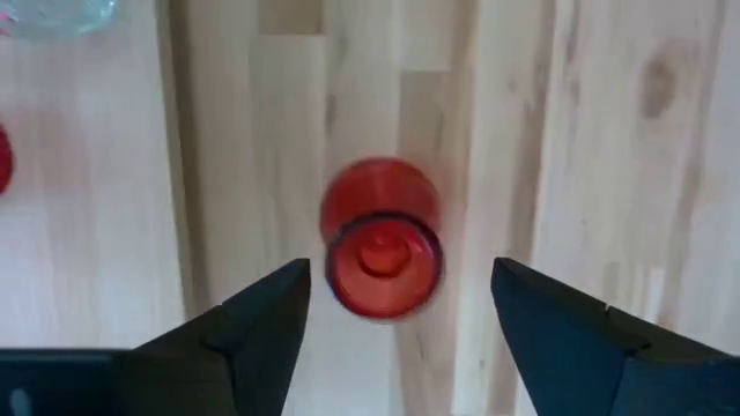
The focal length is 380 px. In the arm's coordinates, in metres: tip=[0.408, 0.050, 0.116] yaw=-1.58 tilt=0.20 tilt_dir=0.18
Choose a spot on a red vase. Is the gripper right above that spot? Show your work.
Red vase: pixel (386, 259)
Where the gripper would land: (403, 250)
Gap right in the image ≈ -0.006 m
Gap up in the image ≈ -0.004 m
Image right, in the arm's axes = (cos(yaw), sin(yaw)) = (cos(-1.58), sin(-1.58)) = (-0.009, -1.000)
Image up, in the arm's axes = (-sin(yaw), cos(yaw)) = (1.000, -0.009)
Move = gap right × image right + gap up × image up = -0.006 × (-0.009, -1.000) + (-0.004) × (1.000, -0.009) = (-0.004, 0.006) m
New position = tip + move = (0.408, 0.050) + (-0.004, 0.006) = (0.404, 0.056) m
Length of the move = √((-0.004)² + 0.006²) = 0.007 m
Lined up (within 0.02 m)? 0.007 < 0.02, so yes
